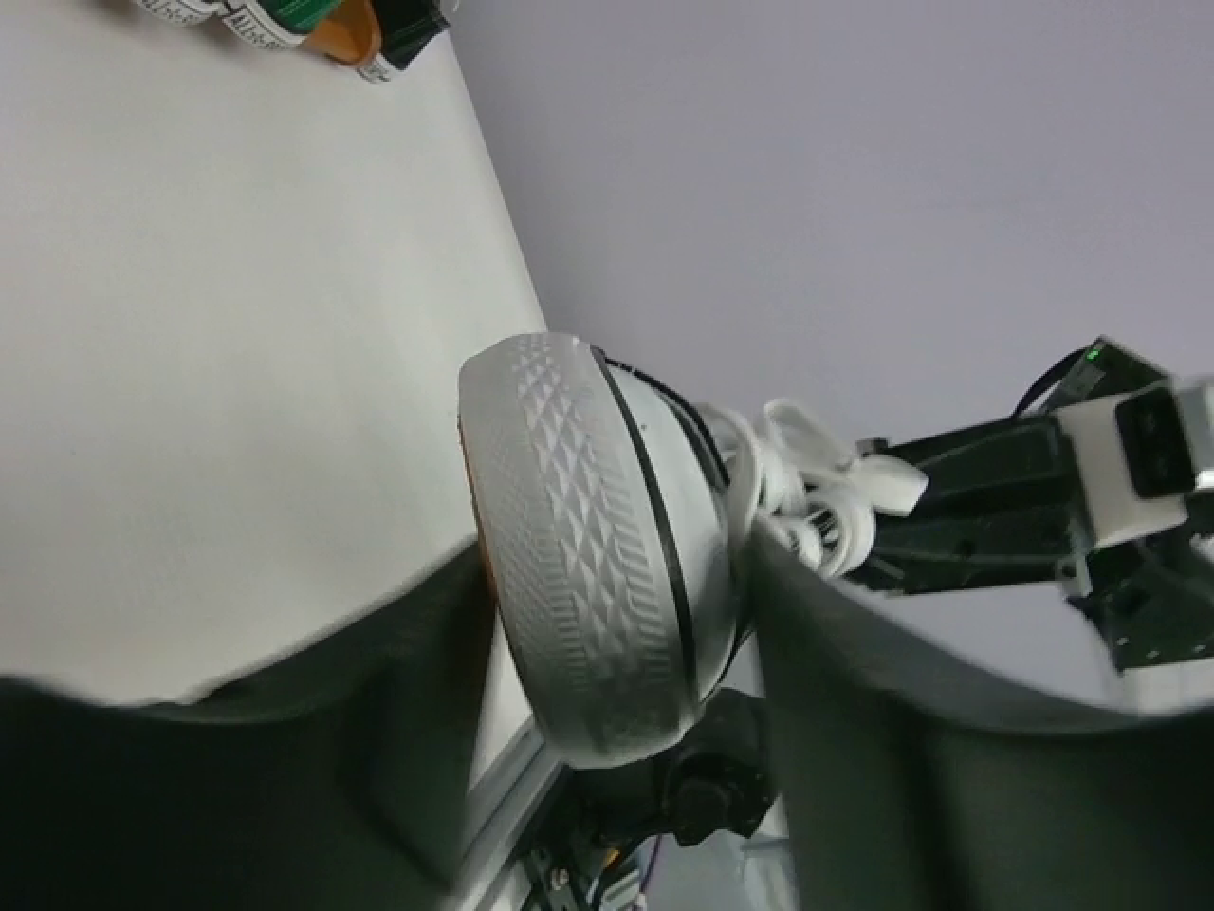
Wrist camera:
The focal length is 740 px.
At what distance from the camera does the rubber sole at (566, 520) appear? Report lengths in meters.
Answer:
Depth: 0.109 m.
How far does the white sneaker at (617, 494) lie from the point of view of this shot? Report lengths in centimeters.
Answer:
11.1 cm or so.
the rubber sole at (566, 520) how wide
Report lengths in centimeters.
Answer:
2.7 cm wide.
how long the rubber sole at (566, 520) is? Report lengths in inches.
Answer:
About 2.8 in, I think.
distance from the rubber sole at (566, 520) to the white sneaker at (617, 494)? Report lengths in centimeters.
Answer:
I'd say 0.9 cm.
